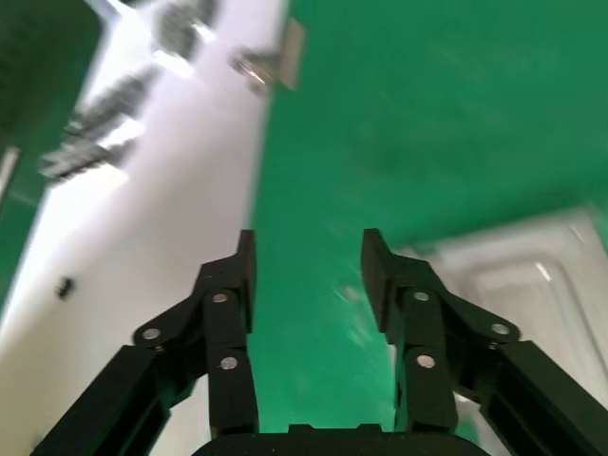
Figure out whether pixel (552, 97) or pixel (406, 84) is nearer the camera. pixel (552, 97)
Please compare pixel (533, 273) and pixel (519, 62) and say which is nearer to the camera. pixel (533, 273)
please estimate depth for pixel (431, 39) approx. 330 millimeters
What's the distance from my viewpoint to pixel (513, 54)? approx. 297 millimeters
Depth estimate for pixel (534, 38), please. approx. 295 millimeters
How far is pixel (431, 39) to pixel (552, 97)? approx. 104 millimeters
